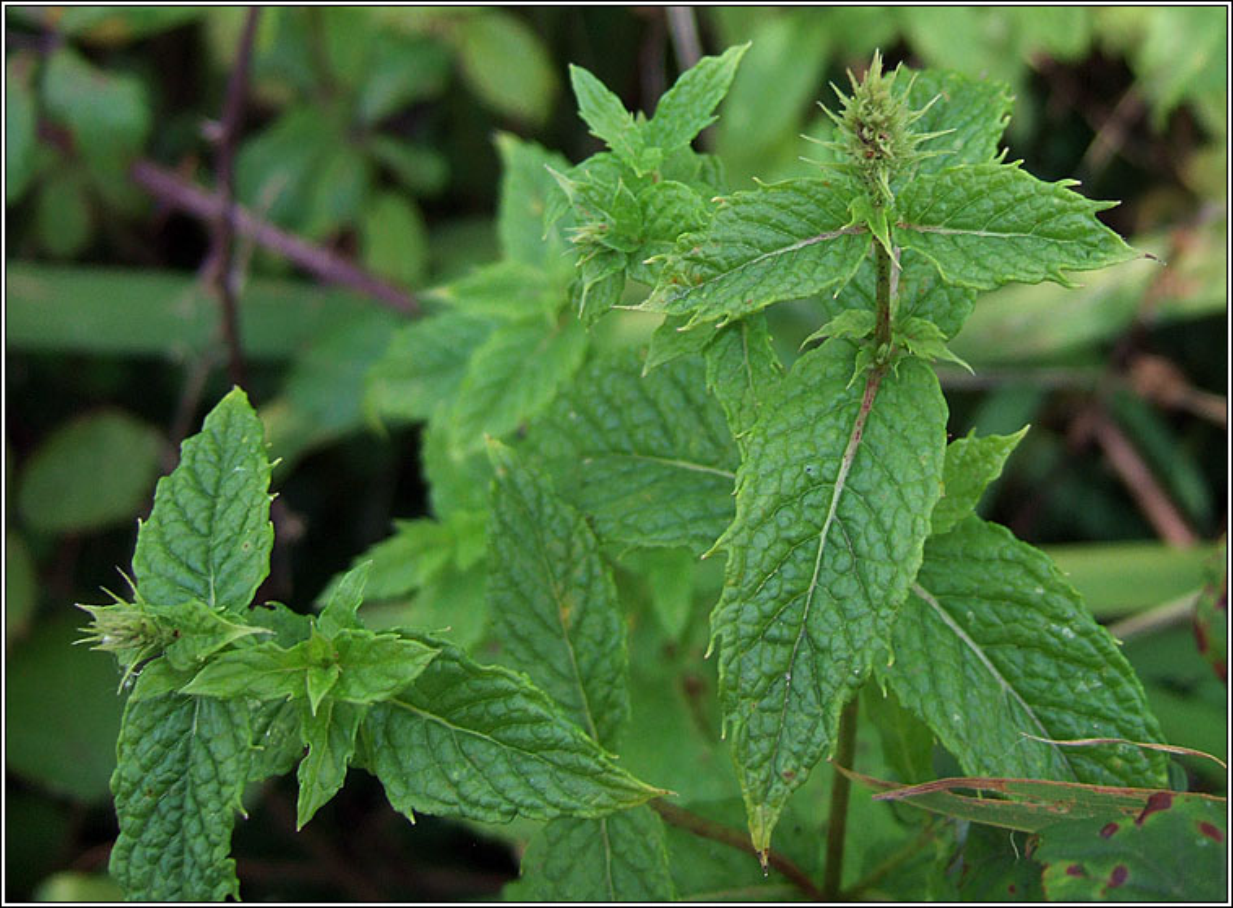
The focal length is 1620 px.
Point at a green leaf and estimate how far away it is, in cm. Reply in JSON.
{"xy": [819, 560], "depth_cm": 21.5}
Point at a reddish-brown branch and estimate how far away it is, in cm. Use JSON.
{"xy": [269, 236], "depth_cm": 36.1}
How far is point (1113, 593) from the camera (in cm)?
34.4
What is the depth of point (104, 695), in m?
0.35
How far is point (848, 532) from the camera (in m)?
0.21
